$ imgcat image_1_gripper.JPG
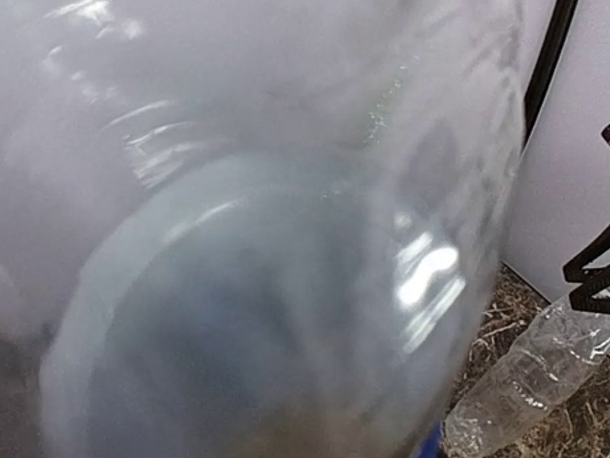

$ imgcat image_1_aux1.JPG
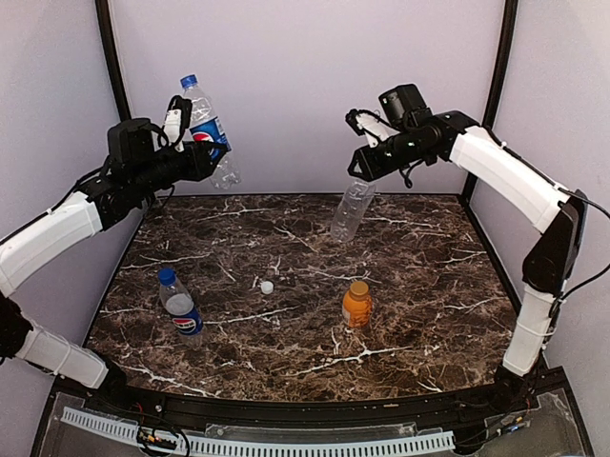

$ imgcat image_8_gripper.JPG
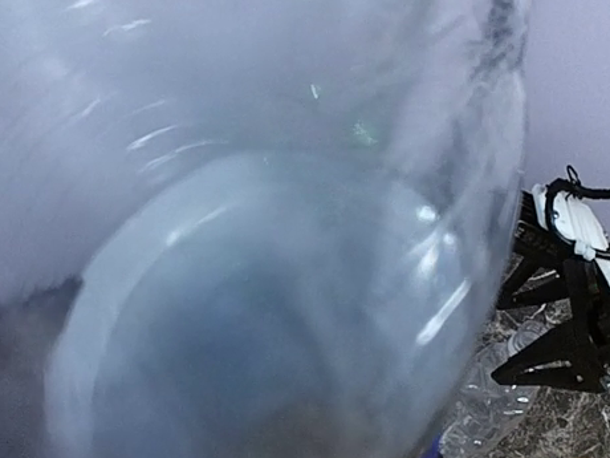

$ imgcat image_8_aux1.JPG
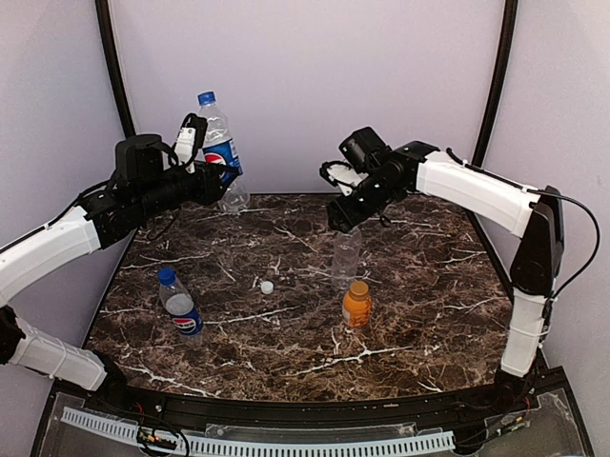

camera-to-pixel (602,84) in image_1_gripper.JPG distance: 66.6 centimeters
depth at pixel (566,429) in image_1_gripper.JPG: 53.0 centimeters
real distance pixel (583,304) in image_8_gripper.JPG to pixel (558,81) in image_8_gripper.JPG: 63.3 centimeters
